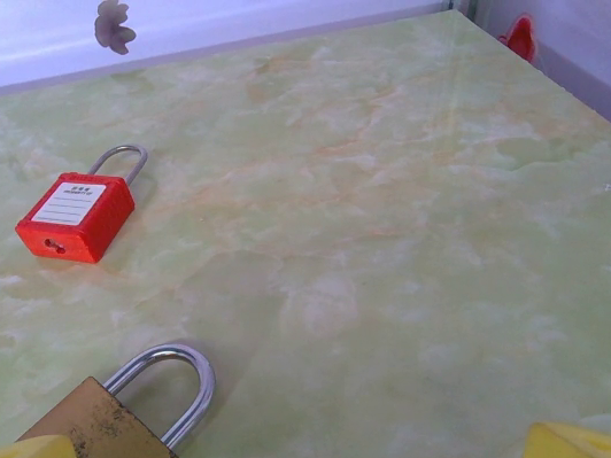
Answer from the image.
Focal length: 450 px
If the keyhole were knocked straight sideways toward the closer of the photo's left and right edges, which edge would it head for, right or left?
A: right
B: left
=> B
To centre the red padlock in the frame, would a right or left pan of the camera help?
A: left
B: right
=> A
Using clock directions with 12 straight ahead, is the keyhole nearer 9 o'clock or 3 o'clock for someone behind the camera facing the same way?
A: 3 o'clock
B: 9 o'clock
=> B
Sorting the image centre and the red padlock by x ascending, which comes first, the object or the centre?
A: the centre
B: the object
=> B
